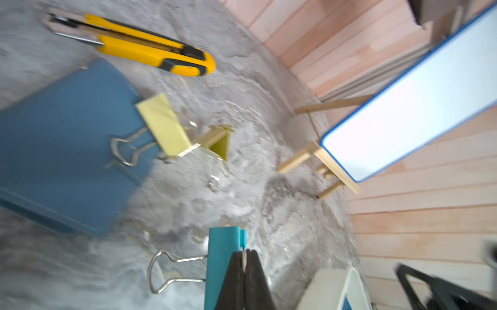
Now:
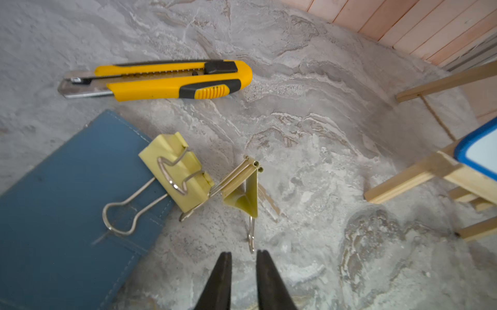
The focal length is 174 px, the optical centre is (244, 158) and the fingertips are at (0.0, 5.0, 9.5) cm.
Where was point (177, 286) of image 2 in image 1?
[160, 214]
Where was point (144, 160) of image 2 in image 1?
[141, 110]
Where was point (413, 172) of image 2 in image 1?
[300, 152]
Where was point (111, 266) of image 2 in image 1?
[119, 188]
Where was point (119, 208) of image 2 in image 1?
[123, 144]
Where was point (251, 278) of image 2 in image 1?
[211, 212]
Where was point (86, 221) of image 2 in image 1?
[92, 149]
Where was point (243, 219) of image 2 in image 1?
[205, 172]
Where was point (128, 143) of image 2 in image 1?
[122, 93]
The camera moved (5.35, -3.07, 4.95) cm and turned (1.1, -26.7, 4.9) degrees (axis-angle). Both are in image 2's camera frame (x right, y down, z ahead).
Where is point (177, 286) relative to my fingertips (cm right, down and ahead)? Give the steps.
Match in image 1: (160, 214)
Lens distortion: small
With the camera's turn undone = (160, 214) rotated by (-1.1, 26.7, -4.9) degrees = (251, 215)
Parallax in x = 251 - 177 = 74 px
Pixels from centre = 251 - 244 = 7 px
Depth = (focal length * move right - pixels from centre * move ahead) / parallax = (174 * 5.35 - 7 * 4.95) / 74 = (930.9 - 34.65) / 74 = 896.25 / 74 = 12.1 cm
Right of the camera ~ -4.6 cm
Down from the camera ~ 8.4 cm
From the fingertips = (right, down, depth) - fingertips = (-4.6, 8.4, 12.1) - (0.0, 5.0, 9.5) = (-4.6, 3.4, 2.6) cm
If I closed now, would that point be between the fingertips? no
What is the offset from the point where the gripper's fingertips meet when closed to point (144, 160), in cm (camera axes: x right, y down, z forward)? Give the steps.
Match in image 1: (141, 110)
Lens distortion: small
With the camera's turn undone = (141, 110) rotated by (-1.1, 26.7, -4.9) degrees = (229, 125)
Parallax in x = 229 - 144 = 85 px
Pixels from centre = 229 - 244 = -15 px
Depth = (focal length * move right - pixels from centre * move ahead) / parallax = (174 * 5.35 - (-15) * 4.95) / 85 = (930.9 - (-74.25)) / 85 = 1005.15 / 85 = 11.8 cm
Right of the camera = (x - centre x) * depth / focal length = (144 - 244) * 11.8 / 174 = -6.8 cm
Down from the camera = (y - centre y) * depth / focal length = (160 - 158) * 11.8 / 174 = 0.1 cm
From the fingertips = (right, down, depth) - fingertips = (-6.8, 0.1, 11.8) - (0.0, 5.0, 9.5) = (-6.8, -4.9, 2.3) cm
If I closed now, would that point be between the fingertips? no
